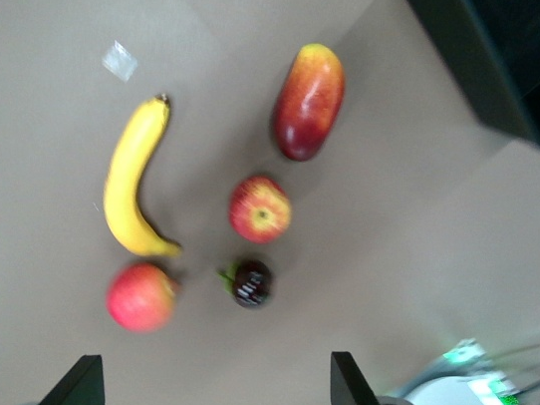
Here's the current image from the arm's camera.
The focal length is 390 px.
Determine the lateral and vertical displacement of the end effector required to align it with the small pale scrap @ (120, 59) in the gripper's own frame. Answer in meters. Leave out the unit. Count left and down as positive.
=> 0.120, -0.204
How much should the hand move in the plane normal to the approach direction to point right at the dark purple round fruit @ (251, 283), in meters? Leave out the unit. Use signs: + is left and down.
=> -0.019, 0.046
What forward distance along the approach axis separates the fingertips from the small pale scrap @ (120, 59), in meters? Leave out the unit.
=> 0.256
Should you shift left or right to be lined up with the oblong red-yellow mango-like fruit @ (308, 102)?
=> right
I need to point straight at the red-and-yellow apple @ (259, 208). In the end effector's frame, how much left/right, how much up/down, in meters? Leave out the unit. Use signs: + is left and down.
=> -0.026, -0.047
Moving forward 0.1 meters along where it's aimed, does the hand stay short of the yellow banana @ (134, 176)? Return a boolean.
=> True
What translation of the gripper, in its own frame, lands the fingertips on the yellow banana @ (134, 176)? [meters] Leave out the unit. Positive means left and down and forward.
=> 0.110, -0.083, 0.262
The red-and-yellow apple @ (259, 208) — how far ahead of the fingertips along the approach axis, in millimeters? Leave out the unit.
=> 259
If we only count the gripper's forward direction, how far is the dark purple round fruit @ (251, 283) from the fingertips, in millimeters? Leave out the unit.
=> 300
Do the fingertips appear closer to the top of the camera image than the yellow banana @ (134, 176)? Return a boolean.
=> False
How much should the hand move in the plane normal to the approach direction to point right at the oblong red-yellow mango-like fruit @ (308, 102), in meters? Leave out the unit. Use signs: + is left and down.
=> -0.075, -0.156
